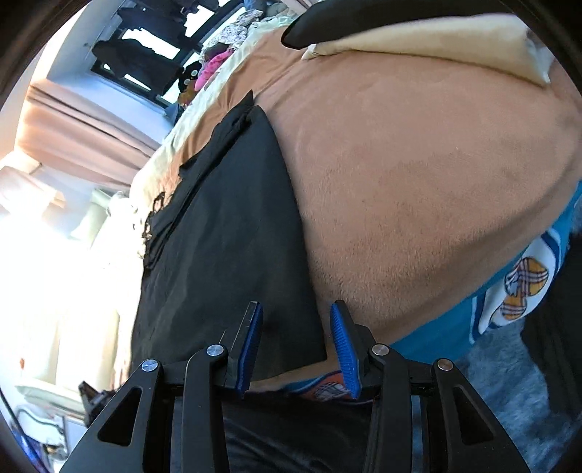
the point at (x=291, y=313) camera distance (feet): 0.4
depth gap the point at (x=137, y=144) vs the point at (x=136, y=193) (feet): 0.7
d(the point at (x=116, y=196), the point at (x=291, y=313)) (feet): 6.6
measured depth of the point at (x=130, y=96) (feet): 5.0
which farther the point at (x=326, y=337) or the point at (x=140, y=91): point at (x=140, y=91)
